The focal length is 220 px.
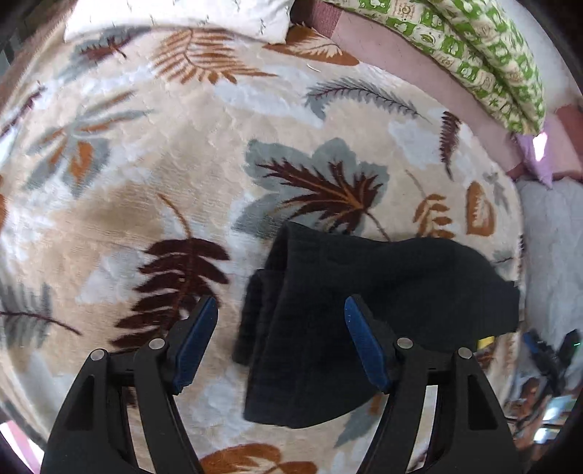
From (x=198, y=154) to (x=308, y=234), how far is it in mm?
110

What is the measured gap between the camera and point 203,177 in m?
0.164

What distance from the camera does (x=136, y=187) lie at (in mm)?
144

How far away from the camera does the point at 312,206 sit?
0.187 m

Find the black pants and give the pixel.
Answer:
(364, 291)

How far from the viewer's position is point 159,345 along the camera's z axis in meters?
0.069

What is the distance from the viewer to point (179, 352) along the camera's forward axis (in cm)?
6.9

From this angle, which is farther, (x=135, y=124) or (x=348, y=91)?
(x=348, y=91)

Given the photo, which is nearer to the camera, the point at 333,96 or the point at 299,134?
the point at 299,134

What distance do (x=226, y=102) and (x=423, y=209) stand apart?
0.815ft

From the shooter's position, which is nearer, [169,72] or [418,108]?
[169,72]

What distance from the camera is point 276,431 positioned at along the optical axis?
0.131 metres

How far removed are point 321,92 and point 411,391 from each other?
0.288 metres

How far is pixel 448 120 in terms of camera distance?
0.321 metres

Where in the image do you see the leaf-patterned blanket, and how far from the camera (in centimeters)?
(182, 145), 16.3 centimeters

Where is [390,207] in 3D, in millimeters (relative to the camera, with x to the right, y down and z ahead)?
(115, -33, 213)

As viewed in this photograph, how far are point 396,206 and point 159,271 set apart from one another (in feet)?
0.749

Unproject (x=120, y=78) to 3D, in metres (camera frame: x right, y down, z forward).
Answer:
(-0.189, -0.190, 0.160)

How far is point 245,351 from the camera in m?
0.139
